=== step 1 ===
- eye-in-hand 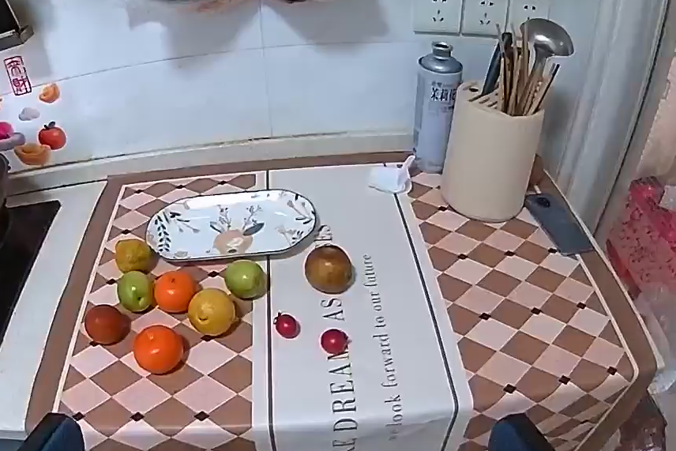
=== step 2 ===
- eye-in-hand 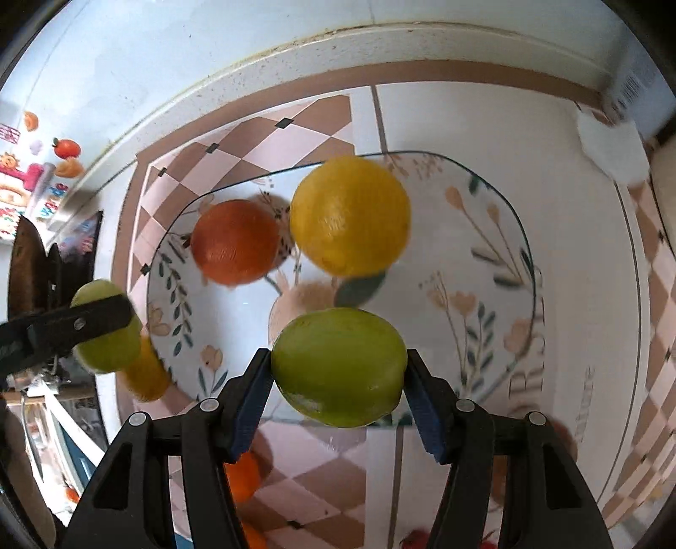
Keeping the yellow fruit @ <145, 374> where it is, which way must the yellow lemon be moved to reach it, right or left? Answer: left
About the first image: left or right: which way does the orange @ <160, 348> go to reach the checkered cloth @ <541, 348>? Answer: right
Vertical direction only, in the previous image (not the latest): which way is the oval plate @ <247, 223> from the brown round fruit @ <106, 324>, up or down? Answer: up
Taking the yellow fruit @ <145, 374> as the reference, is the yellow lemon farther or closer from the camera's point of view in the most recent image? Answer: closer
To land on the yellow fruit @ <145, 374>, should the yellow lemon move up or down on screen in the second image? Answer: down
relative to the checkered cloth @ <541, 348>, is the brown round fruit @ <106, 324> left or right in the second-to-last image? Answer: left
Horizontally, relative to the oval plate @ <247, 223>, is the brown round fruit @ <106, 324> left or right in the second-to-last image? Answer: left
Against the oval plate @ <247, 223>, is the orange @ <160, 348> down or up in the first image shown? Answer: down
